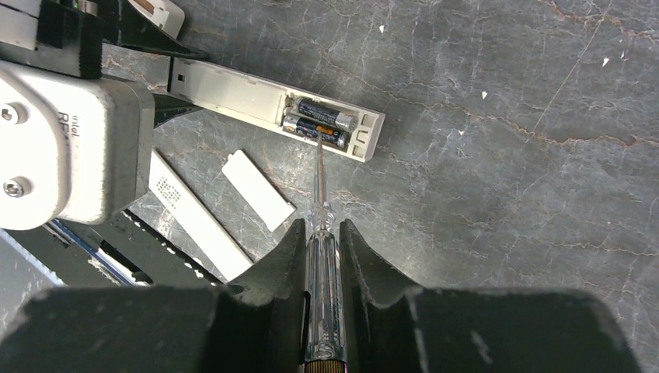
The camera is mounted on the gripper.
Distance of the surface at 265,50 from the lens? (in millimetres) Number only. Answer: 230
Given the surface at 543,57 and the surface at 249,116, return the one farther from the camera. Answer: surface at 249,116
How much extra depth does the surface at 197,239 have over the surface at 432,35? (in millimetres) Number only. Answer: 79
